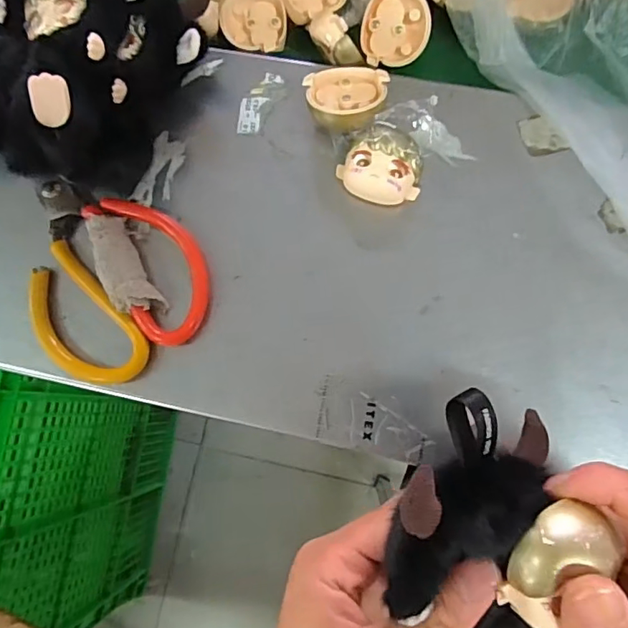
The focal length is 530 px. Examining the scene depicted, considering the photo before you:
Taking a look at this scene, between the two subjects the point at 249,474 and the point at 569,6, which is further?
the point at 249,474

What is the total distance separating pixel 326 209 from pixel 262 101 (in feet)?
0.29

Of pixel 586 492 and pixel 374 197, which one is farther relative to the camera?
pixel 374 197

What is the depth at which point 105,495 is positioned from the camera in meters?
0.79

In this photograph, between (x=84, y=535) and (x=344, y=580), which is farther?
(x=84, y=535)

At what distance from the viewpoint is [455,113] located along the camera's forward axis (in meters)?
0.33

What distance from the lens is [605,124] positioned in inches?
12.26

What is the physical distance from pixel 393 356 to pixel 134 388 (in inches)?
6.21

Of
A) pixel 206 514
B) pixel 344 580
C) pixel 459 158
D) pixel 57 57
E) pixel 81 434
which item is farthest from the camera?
pixel 206 514

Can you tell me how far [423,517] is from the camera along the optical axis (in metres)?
0.18

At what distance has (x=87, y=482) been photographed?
73.3 cm

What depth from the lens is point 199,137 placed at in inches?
13.73

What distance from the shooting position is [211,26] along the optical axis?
0.37 metres

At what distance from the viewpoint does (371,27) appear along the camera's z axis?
0.37 metres

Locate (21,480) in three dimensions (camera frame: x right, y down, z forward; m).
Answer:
(-0.324, 0.184, 0.589)

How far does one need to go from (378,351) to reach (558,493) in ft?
0.45

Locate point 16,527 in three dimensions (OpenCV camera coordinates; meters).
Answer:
(-0.330, 0.238, 0.592)

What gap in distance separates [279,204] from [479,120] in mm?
138

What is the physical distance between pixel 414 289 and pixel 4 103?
25.3cm

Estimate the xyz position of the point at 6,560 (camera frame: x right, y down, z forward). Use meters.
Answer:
(-0.334, 0.268, 0.582)

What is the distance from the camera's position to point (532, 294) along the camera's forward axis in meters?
0.31

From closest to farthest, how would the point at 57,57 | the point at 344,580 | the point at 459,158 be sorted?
the point at 344,580 < the point at 57,57 < the point at 459,158

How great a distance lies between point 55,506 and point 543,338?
2.052ft
